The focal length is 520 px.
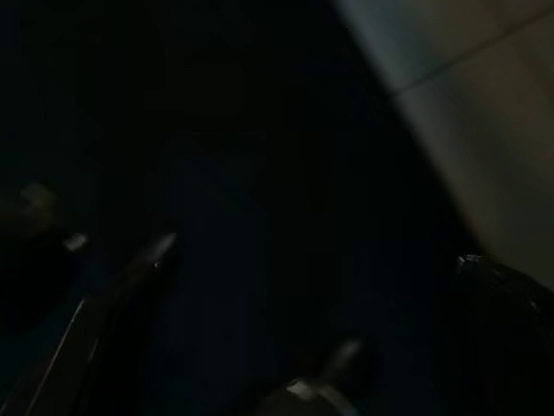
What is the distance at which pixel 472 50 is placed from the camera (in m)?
0.666

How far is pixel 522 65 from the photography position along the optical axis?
656mm

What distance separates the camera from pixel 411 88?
0.669m

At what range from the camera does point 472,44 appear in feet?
2.196

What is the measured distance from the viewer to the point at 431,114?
658mm

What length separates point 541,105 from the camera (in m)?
0.643

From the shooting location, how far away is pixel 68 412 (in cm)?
6.7

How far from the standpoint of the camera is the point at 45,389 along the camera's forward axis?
0.227 feet
